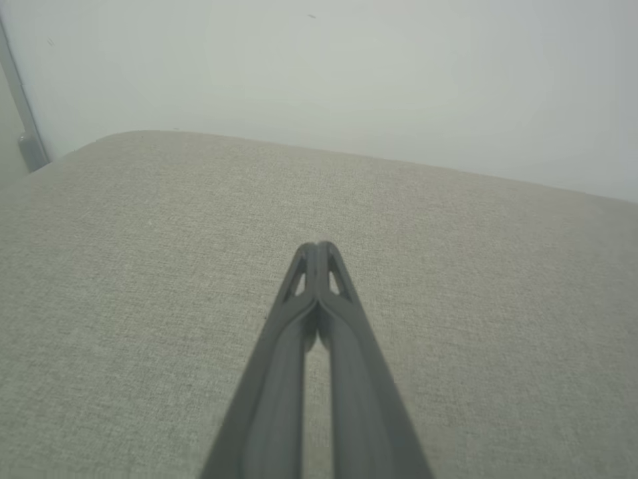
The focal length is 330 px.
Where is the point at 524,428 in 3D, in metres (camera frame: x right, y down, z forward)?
(0.124, 0.114, 0.190)

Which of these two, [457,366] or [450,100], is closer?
[457,366]

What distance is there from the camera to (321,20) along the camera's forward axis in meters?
0.54

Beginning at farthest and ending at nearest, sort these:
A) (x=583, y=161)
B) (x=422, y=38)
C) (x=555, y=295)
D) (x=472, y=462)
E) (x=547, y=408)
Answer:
(x=583, y=161), (x=422, y=38), (x=555, y=295), (x=547, y=408), (x=472, y=462)

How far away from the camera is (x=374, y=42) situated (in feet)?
1.79

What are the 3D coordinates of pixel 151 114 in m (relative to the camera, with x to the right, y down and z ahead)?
(-0.356, -0.267, 0.686)

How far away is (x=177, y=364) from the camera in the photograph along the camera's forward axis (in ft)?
0.66

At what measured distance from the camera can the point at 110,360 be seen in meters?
0.20

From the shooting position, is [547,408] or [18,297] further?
[18,297]

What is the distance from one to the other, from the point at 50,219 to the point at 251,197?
0.600ft

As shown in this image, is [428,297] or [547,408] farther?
[428,297]

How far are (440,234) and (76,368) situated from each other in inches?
11.94

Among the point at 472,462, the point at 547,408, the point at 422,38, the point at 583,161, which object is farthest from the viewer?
the point at 583,161

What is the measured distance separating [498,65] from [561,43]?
0.340ft

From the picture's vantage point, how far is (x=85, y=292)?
23.3 centimetres

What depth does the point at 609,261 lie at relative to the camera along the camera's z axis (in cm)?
31.1

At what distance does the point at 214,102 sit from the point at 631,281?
700 mm

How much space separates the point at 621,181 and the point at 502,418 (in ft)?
2.29

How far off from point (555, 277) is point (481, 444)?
0.18m

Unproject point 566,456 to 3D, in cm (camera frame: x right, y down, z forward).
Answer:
(14.5, 12.7, 18.0)

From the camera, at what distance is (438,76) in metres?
0.56

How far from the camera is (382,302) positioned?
24.7cm

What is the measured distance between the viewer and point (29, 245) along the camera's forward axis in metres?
0.27
